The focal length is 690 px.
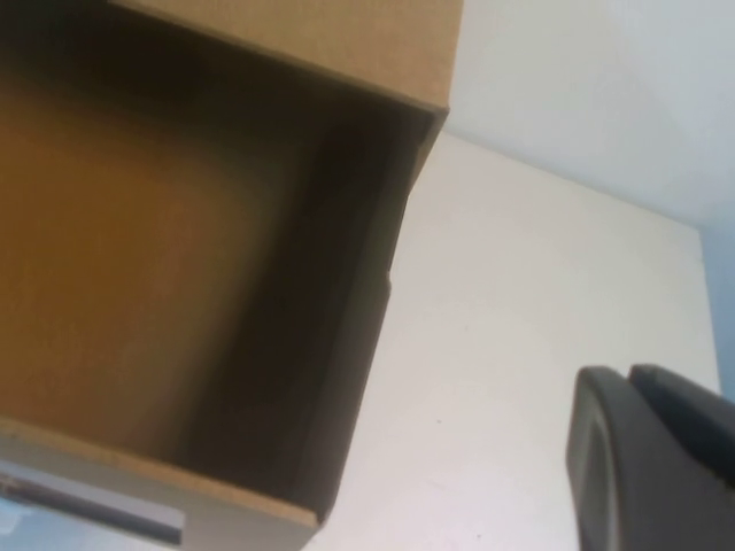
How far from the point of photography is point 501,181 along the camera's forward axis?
2.518 feet

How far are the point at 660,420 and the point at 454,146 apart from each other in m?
0.71

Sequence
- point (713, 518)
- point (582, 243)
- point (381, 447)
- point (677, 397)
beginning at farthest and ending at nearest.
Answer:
point (582, 243), point (381, 447), point (677, 397), point (713, 518)

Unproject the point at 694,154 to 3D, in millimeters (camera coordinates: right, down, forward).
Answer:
(350, -135, 731)

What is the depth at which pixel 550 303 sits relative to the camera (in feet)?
2.21

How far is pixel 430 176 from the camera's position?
74.1cm

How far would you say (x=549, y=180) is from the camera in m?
0.79

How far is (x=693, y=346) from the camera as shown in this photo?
0.69 meters

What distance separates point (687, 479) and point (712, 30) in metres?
0.66

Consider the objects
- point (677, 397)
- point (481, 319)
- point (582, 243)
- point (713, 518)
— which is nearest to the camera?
point (713, 518)

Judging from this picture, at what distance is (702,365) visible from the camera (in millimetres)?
678

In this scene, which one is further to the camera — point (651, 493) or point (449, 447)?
point (449, 447)

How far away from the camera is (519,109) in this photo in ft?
2.42

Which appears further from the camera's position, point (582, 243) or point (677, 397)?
point (582, 243)

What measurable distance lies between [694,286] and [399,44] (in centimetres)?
52.7

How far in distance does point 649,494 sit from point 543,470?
1.694 ft

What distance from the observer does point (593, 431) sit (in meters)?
0.10

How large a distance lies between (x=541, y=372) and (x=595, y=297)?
0.12 meters

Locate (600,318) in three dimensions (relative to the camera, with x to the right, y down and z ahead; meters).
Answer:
(0.236, 0.034, 0.680)

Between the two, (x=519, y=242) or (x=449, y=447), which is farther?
(x=519, y=242)

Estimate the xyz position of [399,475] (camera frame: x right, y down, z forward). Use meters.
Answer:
(0.031, 0.146, 0.525)

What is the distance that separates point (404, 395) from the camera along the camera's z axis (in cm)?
56.9

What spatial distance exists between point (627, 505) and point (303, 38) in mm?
318
